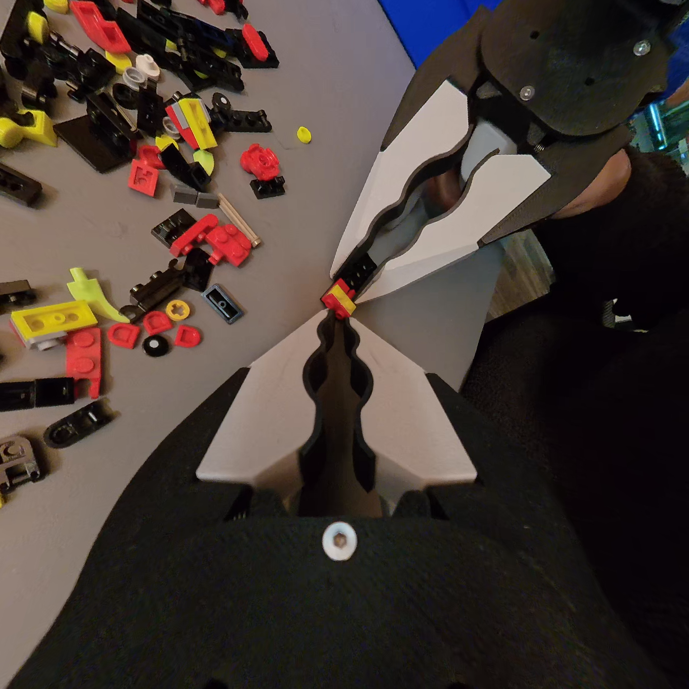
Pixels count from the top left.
Input: How far back from the lens is the spot at 609,1?
Output: 0.115 metres
Input: is the black plate at pixel 359,271 further away than 0.07 metres from cam
Output: Yep
Input: Given the spot at 571,123 and the spot at 484,292, return the one closer to the camera.
Output: The spot at 571,123
Input: Estimate depth: the spot at 391,82.
Output: 0.232 metres
Input: How far is the spot at 609,1 away from the black plate at pixel 359,271?
Output: 0.144 metres
Input: What's the camera's distance to the spot at 542,192?
Output: 0.127 metres
Input: Based on this photo, what's the distance between the spot at 484,292 and the spot at 391,82?
Output: 0.191 metres
